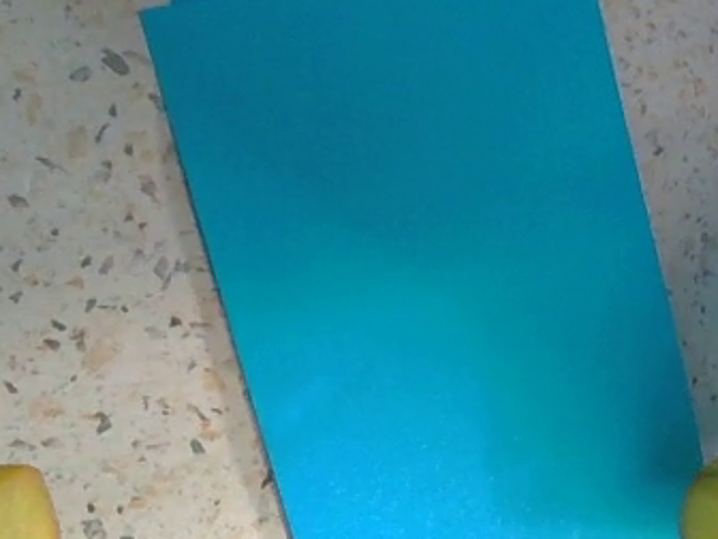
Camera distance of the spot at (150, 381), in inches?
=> 6.0 inches
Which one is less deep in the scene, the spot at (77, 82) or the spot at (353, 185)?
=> the spot at (77, 82)
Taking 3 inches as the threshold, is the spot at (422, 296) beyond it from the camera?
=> yes
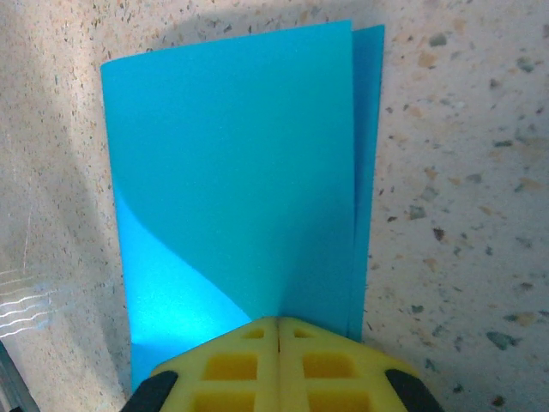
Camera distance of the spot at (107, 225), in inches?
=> 6.6 inches
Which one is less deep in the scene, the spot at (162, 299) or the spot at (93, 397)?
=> the spot at (162, 299)
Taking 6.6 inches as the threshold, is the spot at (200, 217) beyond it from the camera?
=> no
